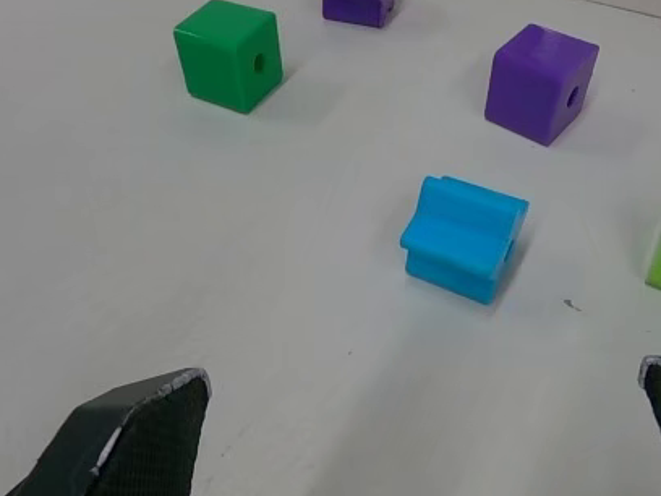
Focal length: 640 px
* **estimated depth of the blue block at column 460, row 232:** 19.0 cm
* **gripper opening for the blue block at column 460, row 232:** 3.1 cm
